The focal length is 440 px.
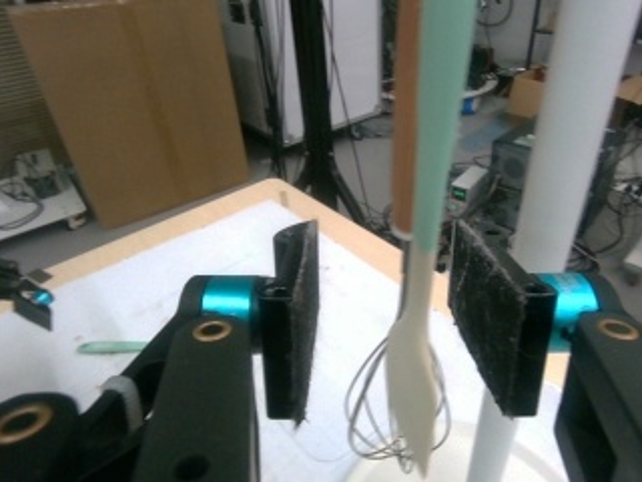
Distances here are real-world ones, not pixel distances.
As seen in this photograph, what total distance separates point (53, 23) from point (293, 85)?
38.31 inches

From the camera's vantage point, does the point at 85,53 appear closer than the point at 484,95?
Yes

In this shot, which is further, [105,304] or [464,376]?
[105,304]

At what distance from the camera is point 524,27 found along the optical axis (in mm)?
2952

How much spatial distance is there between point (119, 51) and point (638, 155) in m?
2.446

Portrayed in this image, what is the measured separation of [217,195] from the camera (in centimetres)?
220.3

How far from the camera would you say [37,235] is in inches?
77.59

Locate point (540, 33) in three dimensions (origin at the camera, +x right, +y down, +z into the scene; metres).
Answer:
(1.415, -1.338, 2.722)

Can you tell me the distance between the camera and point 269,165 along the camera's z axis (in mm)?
2402

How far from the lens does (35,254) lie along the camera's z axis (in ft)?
6.085

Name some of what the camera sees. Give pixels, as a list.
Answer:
- mint-handled spatula (422, 382)

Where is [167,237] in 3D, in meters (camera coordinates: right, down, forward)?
(-0.256, -0.005, 0.744)

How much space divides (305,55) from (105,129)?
0.941 m

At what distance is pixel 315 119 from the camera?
1.527m

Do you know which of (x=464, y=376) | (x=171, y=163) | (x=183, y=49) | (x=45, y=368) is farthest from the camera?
(x=171, y=163)

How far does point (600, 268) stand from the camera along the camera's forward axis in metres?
1.498

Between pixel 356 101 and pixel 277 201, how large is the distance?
6.423 feet

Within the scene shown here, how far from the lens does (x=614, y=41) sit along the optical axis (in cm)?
10.9
